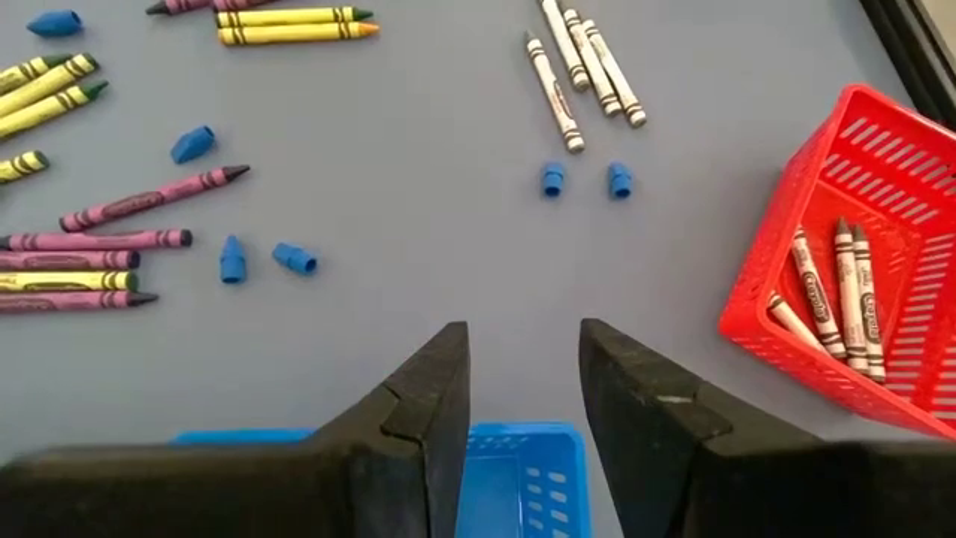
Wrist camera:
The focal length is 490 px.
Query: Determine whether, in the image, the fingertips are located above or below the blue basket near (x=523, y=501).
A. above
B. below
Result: A. above
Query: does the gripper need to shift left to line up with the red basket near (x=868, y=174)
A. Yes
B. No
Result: B. No
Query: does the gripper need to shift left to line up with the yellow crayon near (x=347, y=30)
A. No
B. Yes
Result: B. Yes
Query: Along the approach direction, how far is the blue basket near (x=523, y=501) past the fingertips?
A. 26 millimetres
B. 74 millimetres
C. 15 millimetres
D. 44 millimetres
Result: B. 74 millimetres
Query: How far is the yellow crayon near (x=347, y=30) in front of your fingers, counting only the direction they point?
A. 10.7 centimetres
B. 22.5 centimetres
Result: B. 22.5 centimetres
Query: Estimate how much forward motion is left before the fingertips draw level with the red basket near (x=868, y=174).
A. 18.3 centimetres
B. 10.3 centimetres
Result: A. 18.3 centimetres
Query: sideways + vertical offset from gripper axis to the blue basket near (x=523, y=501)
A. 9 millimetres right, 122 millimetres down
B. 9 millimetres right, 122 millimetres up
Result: A. 9 millimetres right, 122 millimetres down
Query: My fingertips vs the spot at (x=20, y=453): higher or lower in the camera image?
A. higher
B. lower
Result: A. higher
